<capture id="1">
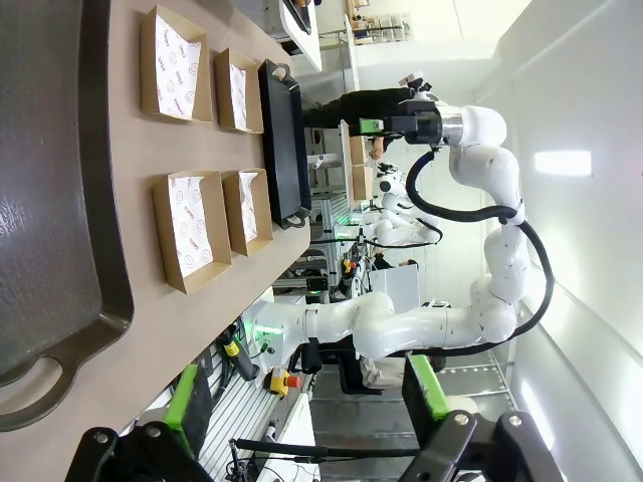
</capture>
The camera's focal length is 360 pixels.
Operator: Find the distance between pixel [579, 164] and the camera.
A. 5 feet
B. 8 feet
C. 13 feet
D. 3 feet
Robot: B.
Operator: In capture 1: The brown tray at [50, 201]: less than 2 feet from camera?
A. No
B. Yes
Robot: B.
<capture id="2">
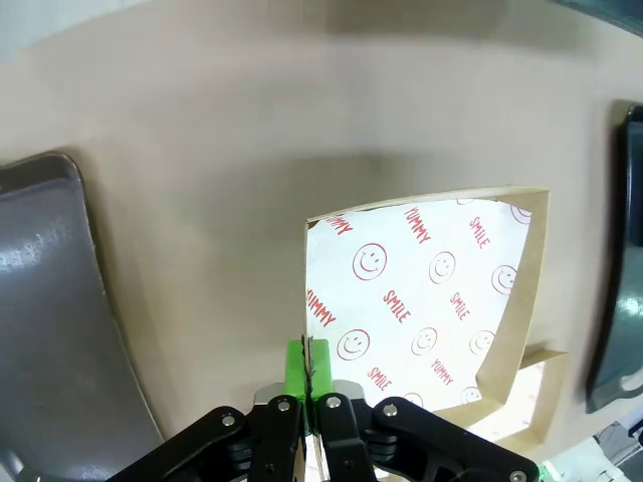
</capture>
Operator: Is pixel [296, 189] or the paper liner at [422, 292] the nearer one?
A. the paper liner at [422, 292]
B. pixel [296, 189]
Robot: A.
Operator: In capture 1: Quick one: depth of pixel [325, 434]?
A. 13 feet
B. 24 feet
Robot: A.
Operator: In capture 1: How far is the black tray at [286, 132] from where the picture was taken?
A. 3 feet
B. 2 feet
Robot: A.
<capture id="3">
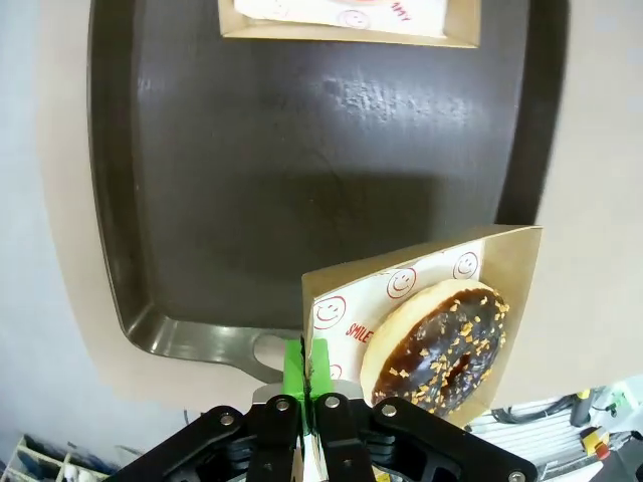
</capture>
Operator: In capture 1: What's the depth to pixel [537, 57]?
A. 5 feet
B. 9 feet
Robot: B.
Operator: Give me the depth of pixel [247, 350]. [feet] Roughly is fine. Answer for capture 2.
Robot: 1 foot
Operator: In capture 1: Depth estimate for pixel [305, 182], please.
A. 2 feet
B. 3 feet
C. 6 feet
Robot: B.
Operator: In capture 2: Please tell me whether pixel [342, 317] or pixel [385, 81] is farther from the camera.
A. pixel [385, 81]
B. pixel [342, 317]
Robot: A.
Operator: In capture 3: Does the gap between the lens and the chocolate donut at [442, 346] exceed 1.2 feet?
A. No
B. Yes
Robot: A.
